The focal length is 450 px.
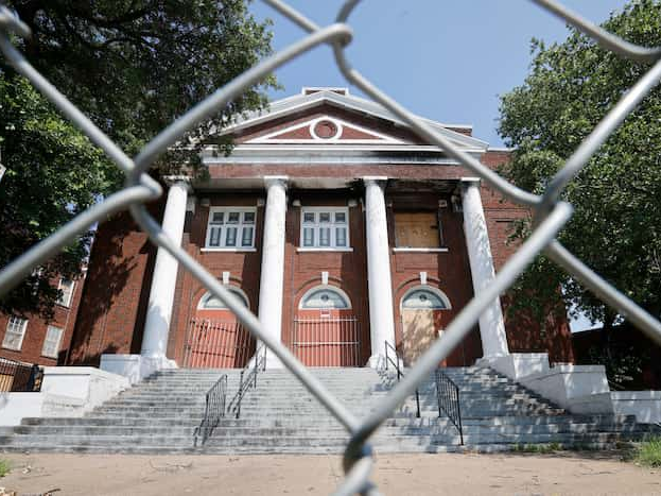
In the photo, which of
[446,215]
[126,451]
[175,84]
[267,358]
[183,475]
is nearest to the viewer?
[183,475]

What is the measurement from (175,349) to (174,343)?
223 millimetres

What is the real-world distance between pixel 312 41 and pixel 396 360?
1341 centimetres

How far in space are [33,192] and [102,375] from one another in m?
4.45

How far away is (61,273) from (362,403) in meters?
9.07

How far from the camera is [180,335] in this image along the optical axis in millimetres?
15817

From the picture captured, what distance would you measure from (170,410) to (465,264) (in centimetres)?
1163

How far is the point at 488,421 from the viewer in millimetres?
9214

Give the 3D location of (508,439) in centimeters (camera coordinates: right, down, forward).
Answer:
(324, 347, 821)

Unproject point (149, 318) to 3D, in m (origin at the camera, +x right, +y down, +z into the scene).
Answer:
(-5.79, 2.24, 14.33)

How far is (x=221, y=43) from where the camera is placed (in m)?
9.50

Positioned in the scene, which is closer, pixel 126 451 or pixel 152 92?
pixel 126 451

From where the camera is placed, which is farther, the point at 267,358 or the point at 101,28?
the point at 267,358

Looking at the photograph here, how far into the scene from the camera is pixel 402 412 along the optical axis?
969 cm

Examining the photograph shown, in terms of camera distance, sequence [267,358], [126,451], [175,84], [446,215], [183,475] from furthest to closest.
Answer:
[446,215], [267,358], [175,84], [126,451], [183,475]

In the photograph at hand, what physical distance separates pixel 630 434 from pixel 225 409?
8294mm

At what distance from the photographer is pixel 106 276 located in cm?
1625

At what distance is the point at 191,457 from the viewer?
6850 mm

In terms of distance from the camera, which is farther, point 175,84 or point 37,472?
point 175,84

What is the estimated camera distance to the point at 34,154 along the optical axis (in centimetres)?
915

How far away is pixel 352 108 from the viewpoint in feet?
60.5

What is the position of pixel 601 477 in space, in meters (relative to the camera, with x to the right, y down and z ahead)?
(2.57, 2.18, 4.30)

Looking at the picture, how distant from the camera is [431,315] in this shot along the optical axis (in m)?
16.5
